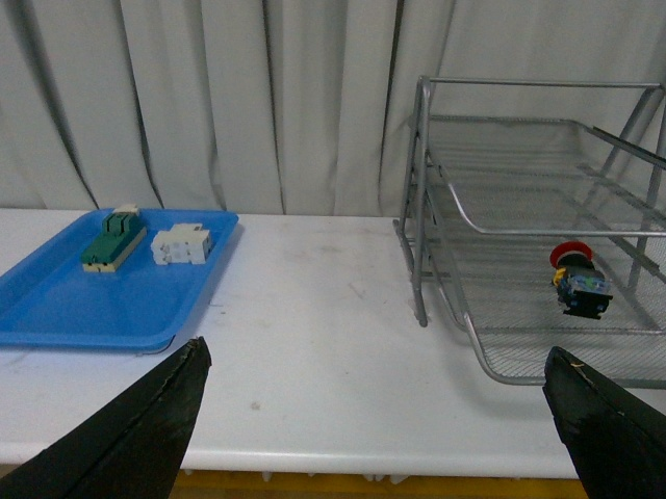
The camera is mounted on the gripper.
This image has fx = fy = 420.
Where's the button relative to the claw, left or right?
Looks like right.
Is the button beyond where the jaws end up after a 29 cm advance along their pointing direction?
No.
